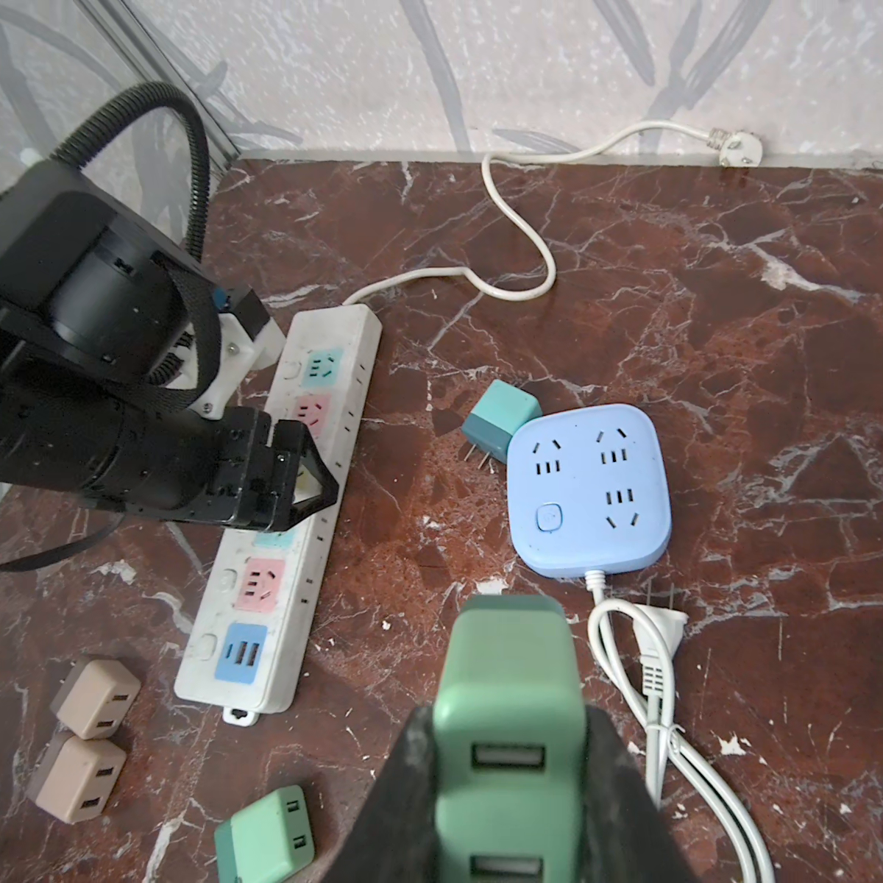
Q: In Hebrew reading order, which of the blue square plastic socket seen at 586,476 or the white power strip seen at 243,654 would be read last?
A: the white power strip
Q: After turning the printed photo 180 degrees, which side of the white power strip seen at 243,654 is the blue square plastic socket seen at 586,476 on, left or right?
A: left
Q: If this photo were flipped upside down, would the white power strip seen at 243,654 appear above the blue square plastic socket seen at 586,476?
A: yes
Q: If you slide a card upward over the picture from the bottom, which of the white power strip seen at 243,654 or the blue square plastic socket seen at 586,476 disappears sooner?
A: the white power strip
